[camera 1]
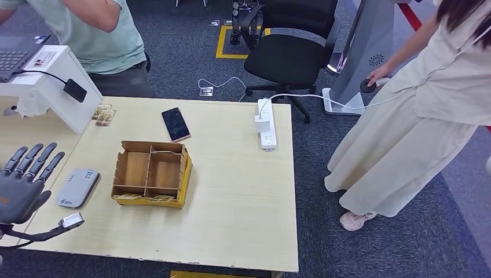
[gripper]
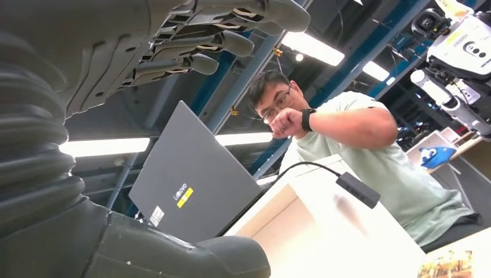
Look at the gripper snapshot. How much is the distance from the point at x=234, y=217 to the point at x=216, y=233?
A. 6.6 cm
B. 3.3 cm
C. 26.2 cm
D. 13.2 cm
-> A
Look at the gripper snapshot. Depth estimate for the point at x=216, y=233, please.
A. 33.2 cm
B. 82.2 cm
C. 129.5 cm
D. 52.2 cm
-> D
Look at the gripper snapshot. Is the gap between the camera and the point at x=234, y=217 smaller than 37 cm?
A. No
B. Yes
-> A
